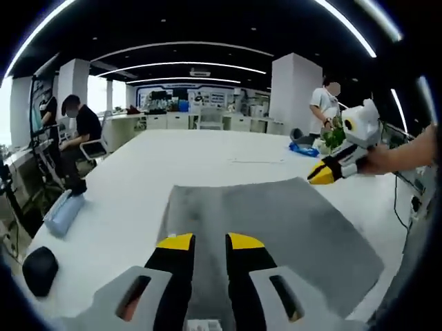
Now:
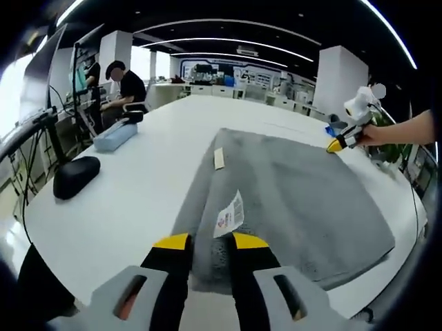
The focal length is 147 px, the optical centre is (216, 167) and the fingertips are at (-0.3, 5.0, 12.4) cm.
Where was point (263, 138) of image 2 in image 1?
[224, 193]
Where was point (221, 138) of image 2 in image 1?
[174, 207]
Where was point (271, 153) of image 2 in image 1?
[234, 211]
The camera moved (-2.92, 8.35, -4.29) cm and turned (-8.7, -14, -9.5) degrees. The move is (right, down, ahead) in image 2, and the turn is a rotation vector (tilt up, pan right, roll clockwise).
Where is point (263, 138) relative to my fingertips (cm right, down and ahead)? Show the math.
Same point in image 1: (224, 193)
Lens distortion: small
Without the rotation = (224, 193) rotated by (8.7, 14, 9.5) degrees = (258, 175)
Shift in y = 175 - 138 = 37 px
Pixels from centre = 175 - 167 = 8 px
Depth = (focal length × move down - pixels from centre × move ahead) / shift = (147 × 8.35 - 8 × (-4.29)) / 37 = (1227.45 - (-34.32)) / 37 = 1261.77 / 37 = 34.1 cm
Right of the camera ≈ 11.5 cm
Down from the camera ≈ -7.1 cm
Offset = (right, down, depth) - fingertips = (11.5, -7.1, 34.1) - (-0.3, 5.0, 12.4) = (11.8, -12.1, 21.7) cm
If I closed now, would that point be between the fingertips? no
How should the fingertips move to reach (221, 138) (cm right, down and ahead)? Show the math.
Same point in image 1: (174, 207)
Lens distortion: small
Without the rotation = (174, 207) rotated by (8.7, 14, 9.5) degrees = (208, 179)
Shift in y = 179 - 138 = 41 px
Pixels from centre = 179 - 167 = 12 px
Depth = (focal length × move down - pixels from centre × move ahead) / shift = (147 × 8.35 - 12 × (-4.29)) / 41 = (1227.45 - (-51.48)) / 41 = 1278.93 / 41 = 31.2 cm
Right of the camera = (x - centre x) × depth / focal length = (221 - 216) × 31.2 / 147 = 1.1 cm
Down from the camera = (y - centre y) × depth / focal length = (138 - 167) × 31.2 / 147 = -6.2 cm
Offset = (right, down, depth) - fingertips = (1.1, -6.2, 31.2) - (-0.3, 5.0, 12.4) = (1.4, -11.2, 18.8) cm
If I closed now, would that point be between the fingertips? no
